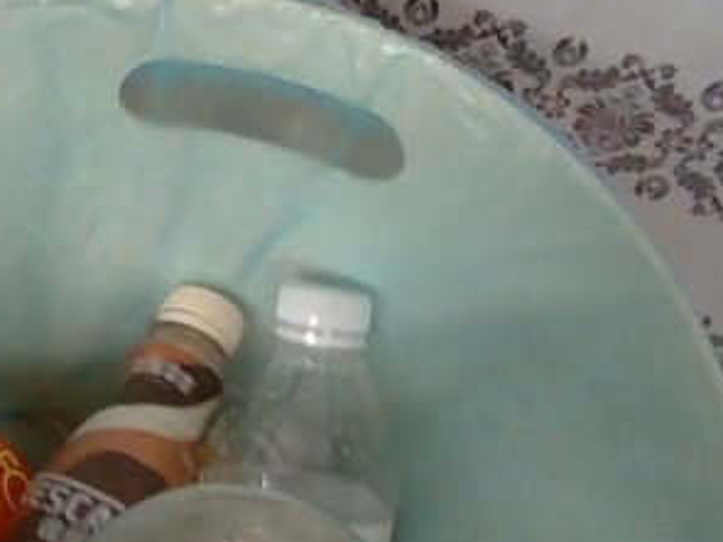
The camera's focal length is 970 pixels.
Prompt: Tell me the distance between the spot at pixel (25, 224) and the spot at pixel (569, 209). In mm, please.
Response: 169 millimeters.

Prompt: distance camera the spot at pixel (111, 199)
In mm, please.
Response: 315 millimeters.

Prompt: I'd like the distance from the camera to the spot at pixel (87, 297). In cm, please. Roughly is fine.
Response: 35 centimeters.

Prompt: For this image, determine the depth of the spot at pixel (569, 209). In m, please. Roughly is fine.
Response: 0.26 meters.

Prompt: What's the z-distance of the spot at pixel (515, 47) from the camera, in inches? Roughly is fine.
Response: 15 inches.

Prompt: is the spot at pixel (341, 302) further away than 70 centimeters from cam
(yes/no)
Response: No.

